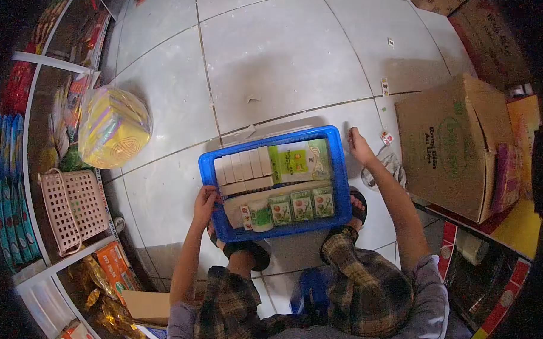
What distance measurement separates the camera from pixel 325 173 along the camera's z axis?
0.462 meters

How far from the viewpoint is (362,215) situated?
48.1 centimetres

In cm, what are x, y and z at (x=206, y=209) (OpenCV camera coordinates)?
(-15.7, 9.7, 41.7)

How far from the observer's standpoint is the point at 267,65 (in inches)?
20.00

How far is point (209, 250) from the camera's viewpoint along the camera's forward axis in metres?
0.581

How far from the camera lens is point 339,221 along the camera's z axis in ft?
1.522

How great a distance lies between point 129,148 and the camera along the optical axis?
0.491 meters

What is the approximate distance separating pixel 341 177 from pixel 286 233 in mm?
220

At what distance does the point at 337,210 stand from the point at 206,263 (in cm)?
49.0

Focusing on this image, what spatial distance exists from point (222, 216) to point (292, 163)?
25.0cm

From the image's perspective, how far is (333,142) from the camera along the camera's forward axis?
0.432 meters

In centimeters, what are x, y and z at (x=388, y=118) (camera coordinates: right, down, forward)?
(37.6, -16.3, 48.0)

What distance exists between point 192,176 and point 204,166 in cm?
12.8

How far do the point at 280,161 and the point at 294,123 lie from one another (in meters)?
0.120

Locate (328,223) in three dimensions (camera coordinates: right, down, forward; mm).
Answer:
(158, 149, 474)

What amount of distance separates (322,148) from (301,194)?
0.439 ft

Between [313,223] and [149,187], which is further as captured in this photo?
[149,187]

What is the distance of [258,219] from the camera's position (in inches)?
19.38

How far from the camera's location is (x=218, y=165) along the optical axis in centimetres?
49.7
